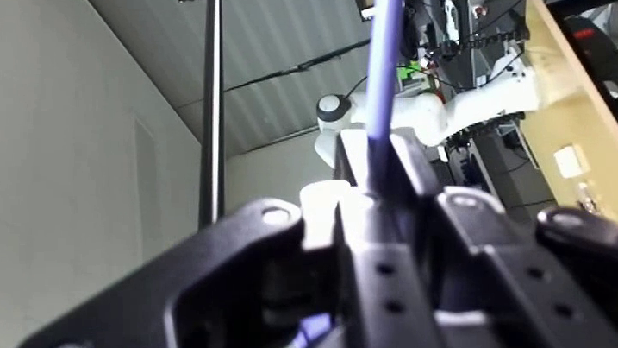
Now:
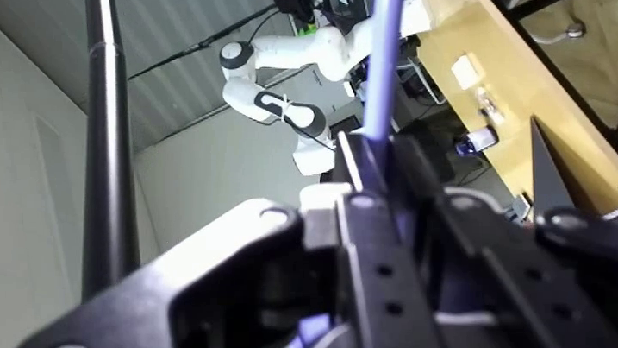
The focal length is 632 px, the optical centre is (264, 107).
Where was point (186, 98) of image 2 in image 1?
[278, 115]
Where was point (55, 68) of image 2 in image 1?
[159, 73]
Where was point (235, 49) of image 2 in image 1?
[333, 103]
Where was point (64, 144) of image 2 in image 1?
[157, 148]
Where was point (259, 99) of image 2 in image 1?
hidden
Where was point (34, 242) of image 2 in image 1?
[117, 244]
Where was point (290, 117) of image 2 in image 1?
hidden
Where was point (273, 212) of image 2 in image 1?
on the gripper
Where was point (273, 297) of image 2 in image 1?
on the gripper
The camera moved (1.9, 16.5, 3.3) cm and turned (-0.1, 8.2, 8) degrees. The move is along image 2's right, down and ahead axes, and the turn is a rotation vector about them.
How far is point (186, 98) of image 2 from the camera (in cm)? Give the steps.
Match in image 1: (278, 115)
Lens distortion: small
Corrected for the turn = (278, 115) rotated by (0.1, -8.2, -8) degrees = (188, 118)
Disparity in y = 118 - 98 = 20 px
Pixels from centre = 118 - 107 = 11 px
Depth = (focal length · move down - pixels from centre · move ahead) / disparity = (632 · 16.5 - 11 · 3.3) / 20 = (10428 - 36.3) / 20 = 10391.7 / 20 = 519.6 cm
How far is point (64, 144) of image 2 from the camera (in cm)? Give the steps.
Match in image 1: (157, 148)
Lens distortion: small
Corrected for the turn = (157, 148) rotated by (0.1, -8.2, -8) degrees = (68, 170)
Disparity in y = 170 - 144 = 26 px
Pixels from centre = 170 - 107 = 63 px
Depth = (focal length · move down - pixels from centre · move ahead) / disparity = (632 · 16.5 - 63 · 3.3) / 26 = (10428 - 207.9) / 26 = 10220.1 / 26 = 393.1 cm
